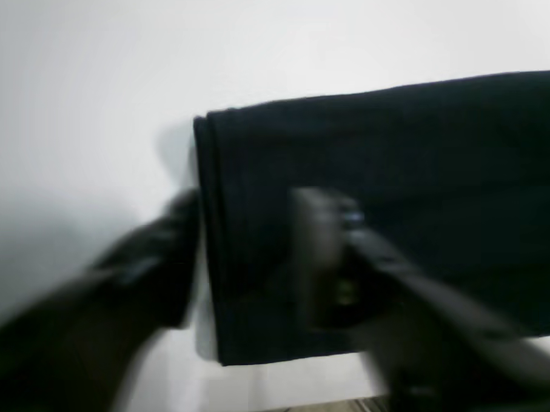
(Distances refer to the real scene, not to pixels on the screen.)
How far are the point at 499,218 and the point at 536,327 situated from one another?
0.203 ft

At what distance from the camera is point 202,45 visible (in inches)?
8.88

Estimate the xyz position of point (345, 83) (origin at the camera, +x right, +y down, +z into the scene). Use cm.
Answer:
(4.5, -8.0, 22.0)

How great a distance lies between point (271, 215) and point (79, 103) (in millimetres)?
163

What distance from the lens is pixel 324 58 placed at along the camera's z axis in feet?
0.728

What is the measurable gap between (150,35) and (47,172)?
12.0 centimetres

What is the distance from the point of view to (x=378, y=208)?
0.181m

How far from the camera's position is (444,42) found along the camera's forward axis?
0.219 m

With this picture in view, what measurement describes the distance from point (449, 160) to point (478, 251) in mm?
52

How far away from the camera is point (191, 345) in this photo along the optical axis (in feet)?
0.682

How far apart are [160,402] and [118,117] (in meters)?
0.193

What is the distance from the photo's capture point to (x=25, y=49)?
0.227 metres

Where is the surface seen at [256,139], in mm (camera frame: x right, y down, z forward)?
(-11, -36, 179)

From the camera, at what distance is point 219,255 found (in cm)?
17.5

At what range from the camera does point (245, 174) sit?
0.177m

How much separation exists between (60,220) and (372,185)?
204mm

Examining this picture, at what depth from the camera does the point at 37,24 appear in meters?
0.229

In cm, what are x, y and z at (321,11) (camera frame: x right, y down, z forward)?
(3.1, -13.0, 22.5)
